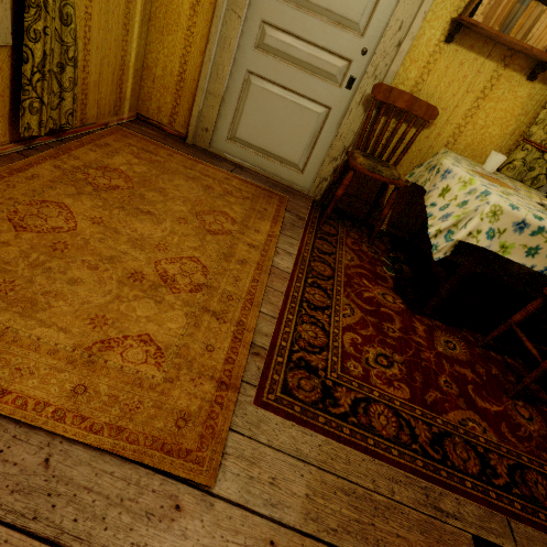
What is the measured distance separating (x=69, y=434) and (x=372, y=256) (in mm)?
2454

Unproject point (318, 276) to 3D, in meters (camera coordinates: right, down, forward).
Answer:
(0.29, 0.03, 2.35)

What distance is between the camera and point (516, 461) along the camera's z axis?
167cm

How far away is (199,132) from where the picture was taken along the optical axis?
344 centimetres

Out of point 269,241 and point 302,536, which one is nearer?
point 302,536

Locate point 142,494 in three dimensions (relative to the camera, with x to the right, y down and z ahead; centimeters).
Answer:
(-38, 65, 99)

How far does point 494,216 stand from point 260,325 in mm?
1379

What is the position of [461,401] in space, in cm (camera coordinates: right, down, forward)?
(99, 68, 188)

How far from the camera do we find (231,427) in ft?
4.16

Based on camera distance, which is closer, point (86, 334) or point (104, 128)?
point (86, 334)

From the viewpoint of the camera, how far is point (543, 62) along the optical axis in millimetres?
2677

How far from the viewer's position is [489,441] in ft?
5.61

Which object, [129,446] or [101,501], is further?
[129,446]

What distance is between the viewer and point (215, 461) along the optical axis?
44.5 inches

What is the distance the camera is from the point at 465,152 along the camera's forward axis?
10.3 ft

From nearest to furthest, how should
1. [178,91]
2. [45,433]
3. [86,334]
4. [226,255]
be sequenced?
[45,433] → [86,334] → [226,255] → [178,91]

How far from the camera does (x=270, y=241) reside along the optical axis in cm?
247

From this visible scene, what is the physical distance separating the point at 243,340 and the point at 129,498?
2.55ft

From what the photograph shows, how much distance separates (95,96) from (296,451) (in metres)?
2.92

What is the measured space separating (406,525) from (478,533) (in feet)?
1.04

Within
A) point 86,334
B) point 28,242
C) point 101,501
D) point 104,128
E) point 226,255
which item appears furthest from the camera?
point 104,128

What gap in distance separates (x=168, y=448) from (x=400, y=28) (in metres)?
3.22

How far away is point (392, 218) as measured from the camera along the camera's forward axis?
3.52 m
